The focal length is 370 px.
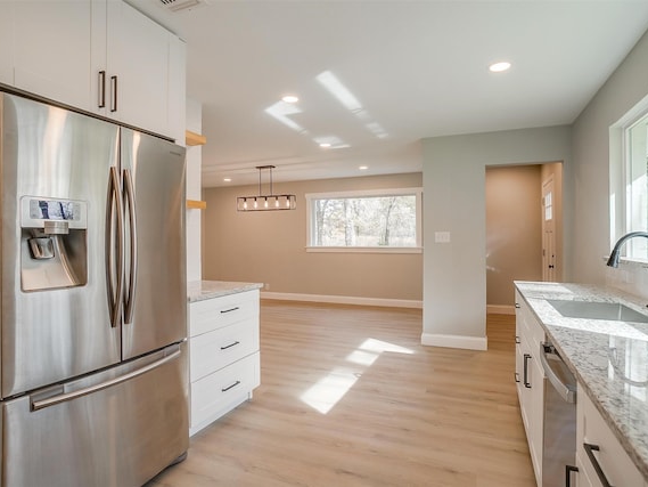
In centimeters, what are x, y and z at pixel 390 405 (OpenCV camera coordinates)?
(49, 119, 275)

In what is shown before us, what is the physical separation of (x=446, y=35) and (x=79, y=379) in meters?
2.50

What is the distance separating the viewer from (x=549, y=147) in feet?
12.7

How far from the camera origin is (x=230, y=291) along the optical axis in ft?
8.31

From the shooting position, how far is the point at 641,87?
218 cm

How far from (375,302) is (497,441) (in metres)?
4.63

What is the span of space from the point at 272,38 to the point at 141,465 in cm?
234

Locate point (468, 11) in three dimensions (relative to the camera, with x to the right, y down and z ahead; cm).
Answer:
(74, -118, 191)

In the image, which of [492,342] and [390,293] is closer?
[492,342]

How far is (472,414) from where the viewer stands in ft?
8.50

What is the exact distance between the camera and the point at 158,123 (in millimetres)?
2074

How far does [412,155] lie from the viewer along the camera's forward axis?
5291mm

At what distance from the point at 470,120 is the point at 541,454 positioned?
2976 millimetres

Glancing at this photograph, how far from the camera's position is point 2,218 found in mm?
1280

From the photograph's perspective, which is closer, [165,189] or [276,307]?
[165,189]

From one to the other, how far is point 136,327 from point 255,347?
1241 millimetres

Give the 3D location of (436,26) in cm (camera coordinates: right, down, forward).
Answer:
(62, -119, 204)

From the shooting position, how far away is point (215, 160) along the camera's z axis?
17.8 ft

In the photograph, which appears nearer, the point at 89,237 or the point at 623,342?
the point at 623,342

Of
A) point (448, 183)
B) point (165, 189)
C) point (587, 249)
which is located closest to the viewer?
point (165, 189)

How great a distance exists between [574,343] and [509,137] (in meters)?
3.33

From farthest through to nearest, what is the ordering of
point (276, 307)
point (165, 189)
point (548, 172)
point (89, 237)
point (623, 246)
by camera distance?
point (276, 307) → point (548, 172) → point (623, 246) → point (165, 189) → point (89, 237)

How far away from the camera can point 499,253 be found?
5.95m
